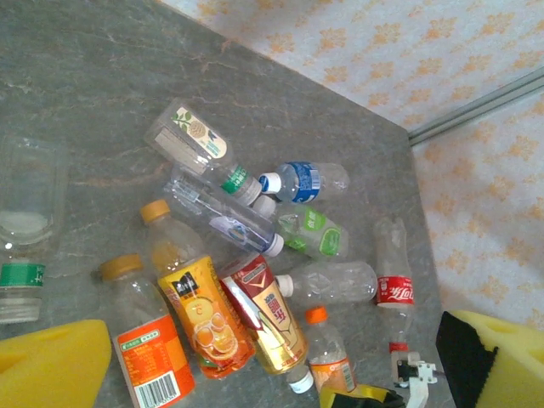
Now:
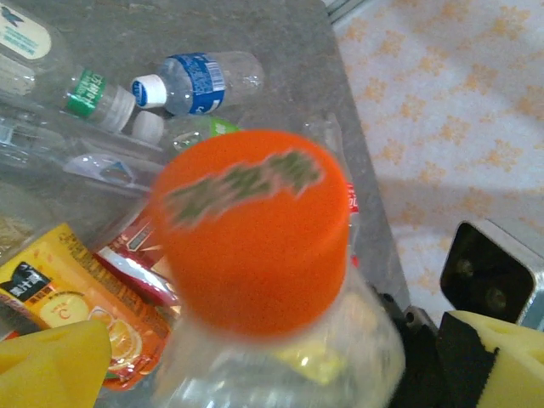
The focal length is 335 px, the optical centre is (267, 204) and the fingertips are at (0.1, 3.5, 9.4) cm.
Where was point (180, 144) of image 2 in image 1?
[283, 221]
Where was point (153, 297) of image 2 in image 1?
[247, 320]
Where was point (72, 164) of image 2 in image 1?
[214, 221]
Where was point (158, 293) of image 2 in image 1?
[250, 318]
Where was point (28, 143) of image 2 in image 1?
[203, 203]
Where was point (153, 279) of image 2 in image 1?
[251, 306]
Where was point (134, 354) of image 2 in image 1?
[232, 352]
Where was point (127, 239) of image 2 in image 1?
[243, 274]
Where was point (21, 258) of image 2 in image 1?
[188, 269]
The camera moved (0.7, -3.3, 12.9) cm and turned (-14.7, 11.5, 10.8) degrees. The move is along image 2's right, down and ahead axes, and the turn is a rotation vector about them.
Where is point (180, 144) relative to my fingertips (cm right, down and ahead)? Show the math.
Same point in image 1: (283, 221)
Lens distortion: small
With the camera's turn undone = (283, 221) rotated by (14.7, -11.5, -10.8) degrees = (210, 137)
Disparity in x = 210 - 180 = 30 px
Pixels from centre = 210 - 267 = -57 px
Depth = (focal length * move right - pixels from centre * move ahead) / disparity = (335 * 0.7 - (-57) * 12.9) / 30 = (234.5 - (-735.3)) / 30 = 969.8 / 30 = 32.3 cm
Right of the camera = (x - centre x) * depth / focal length = (180 - 267) * 32.3 / 335 = -8.4 cm
Down from the camera = (y - centre y) * depth / focal length = (144 - 204) * 32.3 / 335 = -5.8 cm
From the fingertips = (right, down, depth) - fingertips = (-8.4, -5.8, 32.3) - (0.1, 3.5, 9.4) = (-8.5, -9.3, 22.9) cm
Between the fingers? no
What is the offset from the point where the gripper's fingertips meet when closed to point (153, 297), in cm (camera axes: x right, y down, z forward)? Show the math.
Same point in image 1: (247, 320)
Lens distortion: small
With the camera's turn undone = (247, 320) rotated by (14.7, -11.5, -10.8) degrees = (195, 240)
Disparity in y = 240 - 297 = -57 px
Pixels from centre = 240 - 204 = 36 px
Depth = (focal length * move down - pixels from centre * move ahead) / disparity = (335 * (-3.3) - 36 * 12.9) / (-57) = (-1105.5 - 464.4) / (-57) = -1569.9 / (-57) = 27.5 cm
Right of the camera = (x - centre x) * depth / focal length = (153 - 267) * 27.5 / 335 = -9.4 cm
Down from the camera = (y - centre y) * depth / focal length = (297 - 204) * 27.5 / 335 = 7.6 cm
From the fingertips = (right, down, depth) - fingertips = (-9.4, 7.6, 27.5) - (0.1, 3.5, 9.4) = (-9.5, 4.1, 18.1) cm
Between the fingers? no
